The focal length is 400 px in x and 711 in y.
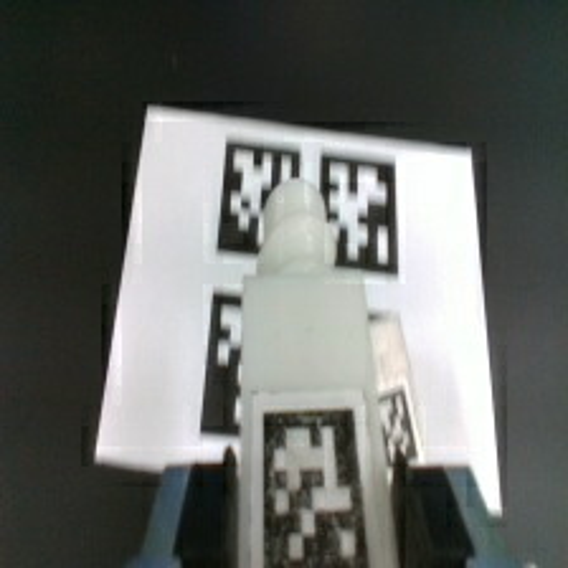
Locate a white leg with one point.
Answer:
(305, 343)

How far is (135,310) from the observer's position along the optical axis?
0.229 metres

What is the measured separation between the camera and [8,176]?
25.0cm

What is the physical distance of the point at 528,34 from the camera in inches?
12.20

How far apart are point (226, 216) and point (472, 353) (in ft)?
0.502

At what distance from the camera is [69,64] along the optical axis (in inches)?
10.91

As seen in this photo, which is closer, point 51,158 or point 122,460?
point 122,460

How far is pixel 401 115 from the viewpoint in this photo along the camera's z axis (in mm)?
280

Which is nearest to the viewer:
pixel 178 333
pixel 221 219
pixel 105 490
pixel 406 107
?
pixel 105 490

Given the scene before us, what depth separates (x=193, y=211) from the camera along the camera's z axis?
0.249m

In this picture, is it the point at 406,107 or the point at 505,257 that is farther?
the point at 406,107

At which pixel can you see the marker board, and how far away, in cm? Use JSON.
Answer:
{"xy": [178, 254], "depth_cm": 24.0}

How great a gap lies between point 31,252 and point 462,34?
12.09 inches

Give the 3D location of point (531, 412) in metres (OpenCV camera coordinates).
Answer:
(0.136, 0.042, 0.225)

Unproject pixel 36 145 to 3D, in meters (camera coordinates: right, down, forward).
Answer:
(-0.161, -0.048, 0.257)

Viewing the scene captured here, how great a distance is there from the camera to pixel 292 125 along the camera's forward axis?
0.272 meters

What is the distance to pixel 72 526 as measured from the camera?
0.198 meters

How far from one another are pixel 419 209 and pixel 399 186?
0.015 meters

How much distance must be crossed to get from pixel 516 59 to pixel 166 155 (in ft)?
0.845
